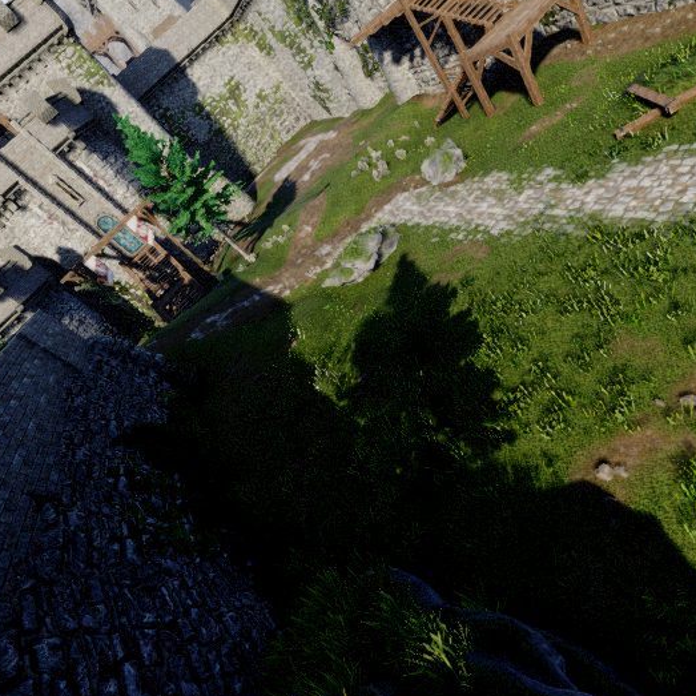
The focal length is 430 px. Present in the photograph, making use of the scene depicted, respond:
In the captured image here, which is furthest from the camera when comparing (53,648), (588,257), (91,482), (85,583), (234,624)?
(588,257)

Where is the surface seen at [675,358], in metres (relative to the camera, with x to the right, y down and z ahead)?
(6.62, 0.20, 8.28)

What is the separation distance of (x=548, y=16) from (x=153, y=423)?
26.9 m

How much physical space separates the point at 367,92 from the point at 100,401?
3597 centimetres

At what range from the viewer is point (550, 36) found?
838 inches

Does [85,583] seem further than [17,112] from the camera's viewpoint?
No

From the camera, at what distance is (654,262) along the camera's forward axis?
32.6ft

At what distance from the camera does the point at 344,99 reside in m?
43.0

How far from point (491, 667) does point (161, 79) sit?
55.0 meters

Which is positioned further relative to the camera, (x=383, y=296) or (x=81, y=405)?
(x=383, y=296)

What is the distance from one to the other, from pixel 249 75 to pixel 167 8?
3897 cm

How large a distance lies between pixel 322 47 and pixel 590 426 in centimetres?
4271

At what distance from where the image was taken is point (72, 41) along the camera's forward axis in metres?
35.0

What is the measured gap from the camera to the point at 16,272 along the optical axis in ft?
109

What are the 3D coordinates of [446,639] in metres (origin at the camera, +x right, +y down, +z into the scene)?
(1.35, 3.91, 5.85)

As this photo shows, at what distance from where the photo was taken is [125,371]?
16511 millimetres

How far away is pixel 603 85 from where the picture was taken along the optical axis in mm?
16281

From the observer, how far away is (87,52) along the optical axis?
35683 millimetres

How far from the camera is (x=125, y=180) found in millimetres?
36881

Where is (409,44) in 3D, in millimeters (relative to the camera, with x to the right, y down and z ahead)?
(4047, -19862, 26819)

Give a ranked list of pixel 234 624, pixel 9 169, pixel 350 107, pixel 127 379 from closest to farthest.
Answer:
pixel 234 624
pixel 127 379
pixel 9 169
pixel 350 107

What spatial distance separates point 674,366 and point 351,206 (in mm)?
20506

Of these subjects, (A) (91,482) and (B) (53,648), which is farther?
(A) (91,482)
